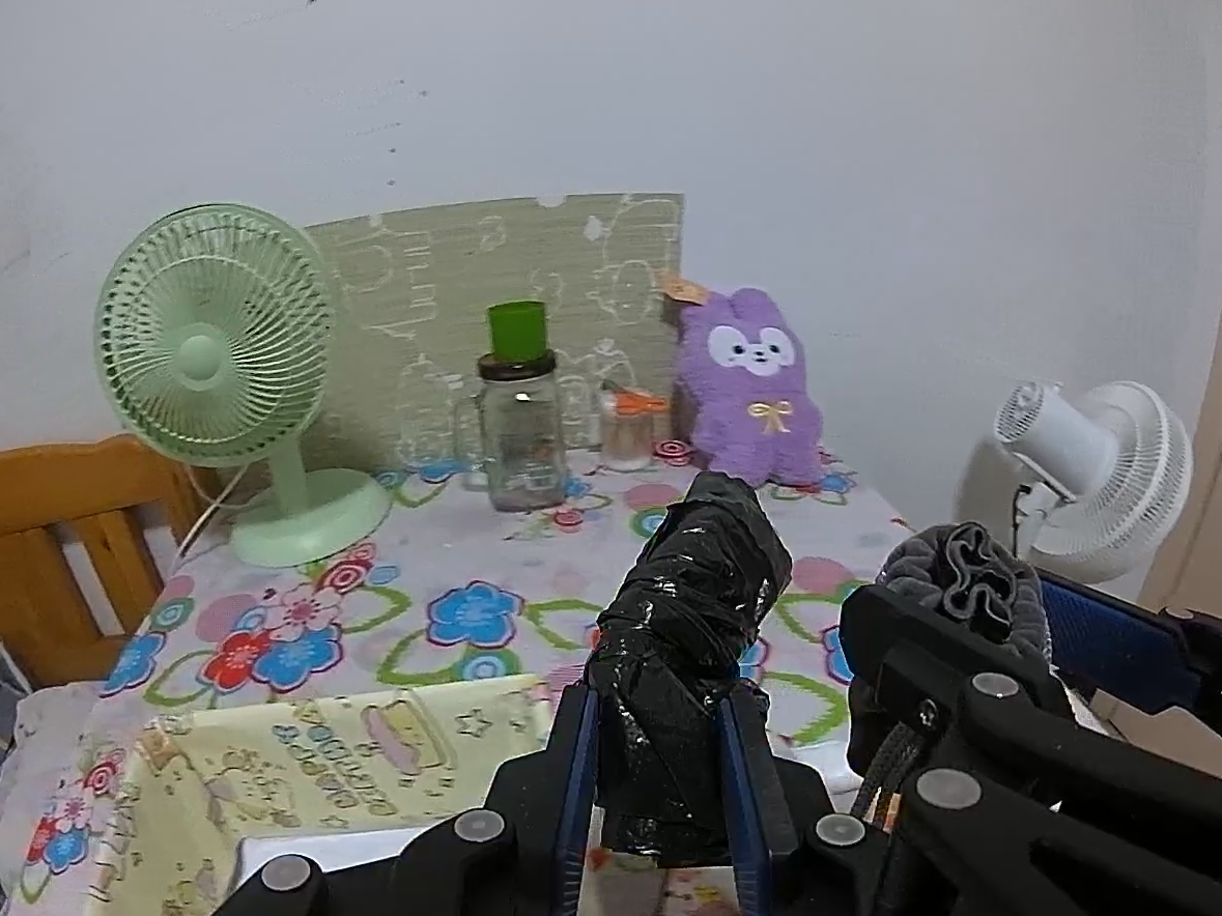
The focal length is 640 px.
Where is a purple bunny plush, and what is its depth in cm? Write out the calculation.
Position in the image: (752, 388)
Edges: (681, 398), (807, 385)
Size in the image = sqrt((807 - 681)^2 + (398 - 385)^2) = 127 px
True size: about 12.8 cm
Distance = focal length * true size / size in the image = 640 * 12.8 / 127 = 64.5 cm
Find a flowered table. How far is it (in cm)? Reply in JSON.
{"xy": [480, 616], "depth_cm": 44.7}
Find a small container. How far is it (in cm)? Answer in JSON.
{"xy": [630, 429], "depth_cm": 62.8}
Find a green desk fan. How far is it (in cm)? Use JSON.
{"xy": [221, 377], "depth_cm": 37.4}
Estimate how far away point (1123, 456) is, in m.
0.633
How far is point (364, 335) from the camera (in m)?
0.595
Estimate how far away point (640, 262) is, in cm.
62.6
